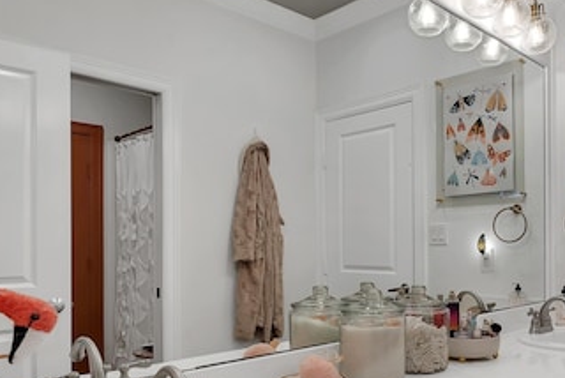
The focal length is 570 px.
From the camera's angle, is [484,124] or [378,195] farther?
[484,124]

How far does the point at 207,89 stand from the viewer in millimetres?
1394

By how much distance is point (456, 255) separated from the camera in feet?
6.65

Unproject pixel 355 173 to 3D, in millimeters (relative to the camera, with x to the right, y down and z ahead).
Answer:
(223, -43, 1687)

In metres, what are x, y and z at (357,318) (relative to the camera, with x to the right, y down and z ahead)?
(0.20, 0.34, 1.46)

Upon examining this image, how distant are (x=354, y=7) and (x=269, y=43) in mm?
342

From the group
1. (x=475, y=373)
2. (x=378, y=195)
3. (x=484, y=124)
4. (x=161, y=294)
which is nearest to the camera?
(x=161, y=294)

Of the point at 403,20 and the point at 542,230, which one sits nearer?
the point at 403,20

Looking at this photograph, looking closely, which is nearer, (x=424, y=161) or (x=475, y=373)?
(x=475, y=373)

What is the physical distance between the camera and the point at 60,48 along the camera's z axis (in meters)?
1.18

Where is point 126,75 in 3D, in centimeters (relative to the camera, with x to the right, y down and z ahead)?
(-31, -23, 126)

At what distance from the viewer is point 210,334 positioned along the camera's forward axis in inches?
52.8

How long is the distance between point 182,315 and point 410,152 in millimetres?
979

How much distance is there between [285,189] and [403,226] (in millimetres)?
524

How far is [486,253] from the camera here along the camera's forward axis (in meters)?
2.15

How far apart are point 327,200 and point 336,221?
0.22 ft

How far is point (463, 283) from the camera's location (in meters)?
2.04

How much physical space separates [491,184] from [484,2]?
0.69m

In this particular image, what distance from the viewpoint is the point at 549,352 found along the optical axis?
1.75m

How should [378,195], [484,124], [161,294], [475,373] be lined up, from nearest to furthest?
[161,294], [475,373], [378,195], [484,124]

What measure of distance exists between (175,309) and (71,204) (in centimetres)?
32

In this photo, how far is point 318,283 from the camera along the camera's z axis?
155 cm

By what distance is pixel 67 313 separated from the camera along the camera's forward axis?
115cm
